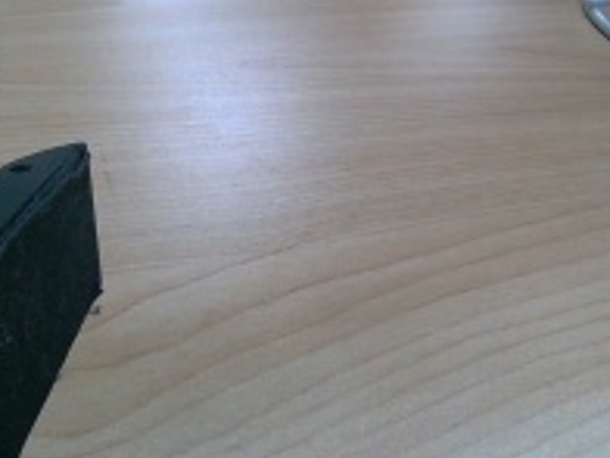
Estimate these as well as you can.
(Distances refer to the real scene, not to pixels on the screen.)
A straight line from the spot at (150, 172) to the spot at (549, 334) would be 4.5 in long.
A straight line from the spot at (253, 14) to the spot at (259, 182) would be 4.2 in long.
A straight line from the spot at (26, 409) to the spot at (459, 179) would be 6.2 in long.
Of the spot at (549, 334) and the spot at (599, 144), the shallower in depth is the spot at (549, 334).
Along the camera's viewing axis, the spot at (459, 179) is 8.4 in out.
